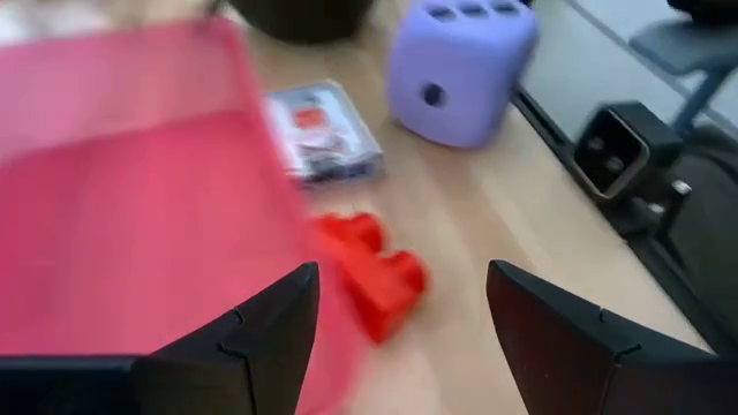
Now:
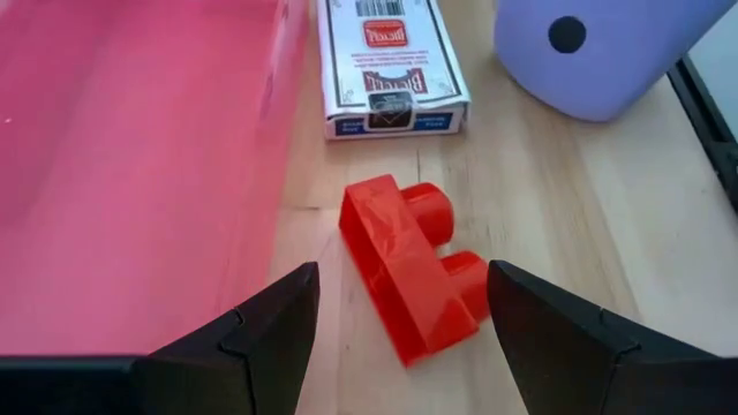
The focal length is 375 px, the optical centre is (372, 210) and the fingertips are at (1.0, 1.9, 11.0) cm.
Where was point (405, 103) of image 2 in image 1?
[336, 162]
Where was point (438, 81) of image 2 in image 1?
[358, 143]
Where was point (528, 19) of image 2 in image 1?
[408, 90]
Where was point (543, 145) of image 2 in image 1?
[441, 171]
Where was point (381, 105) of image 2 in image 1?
[319, 167]
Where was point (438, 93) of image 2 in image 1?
[360, 152]
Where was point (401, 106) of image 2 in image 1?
[334, 165]
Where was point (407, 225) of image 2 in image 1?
[352, 242]
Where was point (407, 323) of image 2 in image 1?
[370, 310]
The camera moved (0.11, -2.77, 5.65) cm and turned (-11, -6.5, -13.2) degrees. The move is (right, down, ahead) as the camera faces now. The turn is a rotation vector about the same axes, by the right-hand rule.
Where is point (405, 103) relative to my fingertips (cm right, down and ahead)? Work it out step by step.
Match in image 1: (336, 162)
Lens distortion: small
Without the rotation = (336, 162) rotated by (11, 6.5, 13.2) degrees = (399, 84)
Disparity in y = 84 - 103 = -19 px
Pixels from centre = 84 - 210 = -126 px
Depth = (focal length * move down - pixels from centre * move ahead) / disparity = (375 * (-2.77) - (-126) * 5.65) / (-19) = (-1038.75 - (-711.9)) / (-19) = -326.85 / (-19) = 17.2 cm
Right of the camera = (x - centre x) * depth / focal length = (405 - 372) * 17.2 / 375 = 1.5 cm
Down from the camera = (y - centre y) * depth / focal length = (103 - 210) * 17.2 / 375 = -4.9 cm
From the fingertips = (right, down, depth) - fingertips = (1.5, -4.9, 17.2) - (1.0, 1.9, 11.0) = (0.5, -6.8, 6.2) cm
If I closed now, would that point be between the fingertips? no
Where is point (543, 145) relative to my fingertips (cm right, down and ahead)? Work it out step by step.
Match in image 1: (441, 171)
Lens distortion: small
Without the rotation = (441, 171) rotated by (11, 6.5, 13.2) degrees = (505, 117)
Disparity in x = 505 - 543 = -38 px
Pixels from centre = 505 - 372 = 133 px
Depth = (focal length * move right - pixels from centre * move ahead) / disparity = (375 * 0.11 - 133 * 5.65) / (-38) = (41.25 - 751.45) / (-38) = -710.2 / (-38) = 18.7 cm
Right of the camera = (x - centre x) * depth / focal length = (543 - 372) * 18.7 / 375 = 8.5 cm
Down from the camera = (y - centre y) * depth / focal length = (145 - 210) * 18.7 / 375 = -3.2 cm
From the fingertips = (right, down, depth) - fingertips = (8.5, -3.2, 18.7) - (1.0, 1.9, 11.0) = (7.5, -5.1, 7.7) cm
If I closed now, would that point be between the fingertips? no
